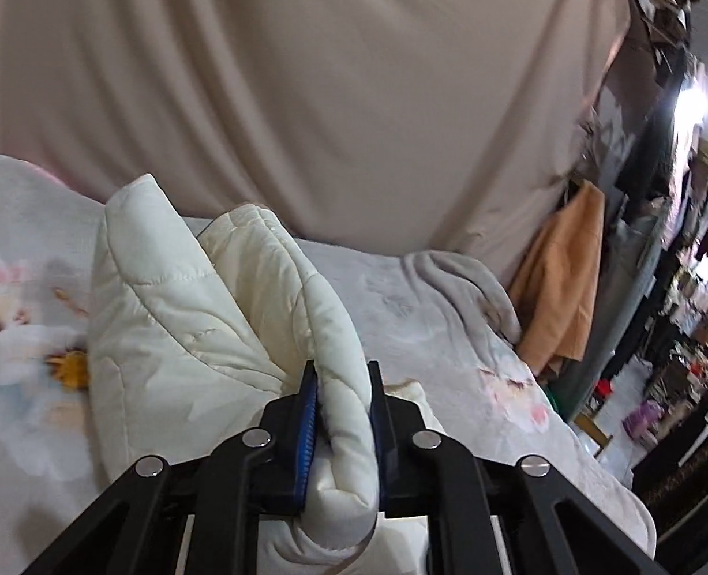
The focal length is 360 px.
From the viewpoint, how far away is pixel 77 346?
29.7 centimetres

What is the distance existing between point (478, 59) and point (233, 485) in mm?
717

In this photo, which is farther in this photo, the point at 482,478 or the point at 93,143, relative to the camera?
the point at 93,143

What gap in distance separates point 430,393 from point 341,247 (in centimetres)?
36.6

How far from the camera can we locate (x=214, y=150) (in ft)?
1.623

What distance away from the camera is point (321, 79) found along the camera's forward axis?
18.36 inches

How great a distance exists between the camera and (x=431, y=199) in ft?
2.461

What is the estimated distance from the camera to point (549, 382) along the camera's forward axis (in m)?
1.008

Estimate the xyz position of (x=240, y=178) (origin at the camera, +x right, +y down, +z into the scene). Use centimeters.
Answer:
(-18.9, -18.2, 55.3)

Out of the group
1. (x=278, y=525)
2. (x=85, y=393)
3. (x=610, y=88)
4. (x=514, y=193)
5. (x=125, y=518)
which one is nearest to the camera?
(x=125, y=518)

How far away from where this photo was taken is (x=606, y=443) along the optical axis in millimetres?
1354

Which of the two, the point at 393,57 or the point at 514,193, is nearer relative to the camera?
the point at 393,57

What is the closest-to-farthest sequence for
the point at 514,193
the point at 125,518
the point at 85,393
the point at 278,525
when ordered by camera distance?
the point at 125,518
the point at 278,525
the point at 85,393
the point at 514,193

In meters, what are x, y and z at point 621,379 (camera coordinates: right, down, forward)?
(3.429, 1.190, 3.482)

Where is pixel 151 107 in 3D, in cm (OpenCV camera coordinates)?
(-28.9, -25.8, 40.1)

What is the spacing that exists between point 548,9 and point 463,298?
0.705 metres

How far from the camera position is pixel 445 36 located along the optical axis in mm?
480

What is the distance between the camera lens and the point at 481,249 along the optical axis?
0.840m

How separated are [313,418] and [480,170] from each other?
777mm

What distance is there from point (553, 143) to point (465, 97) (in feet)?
1.164

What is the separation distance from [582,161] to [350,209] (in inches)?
31.62

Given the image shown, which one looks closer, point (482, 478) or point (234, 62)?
point (482, 478)

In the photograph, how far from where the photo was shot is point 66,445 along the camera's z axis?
0.687 feet
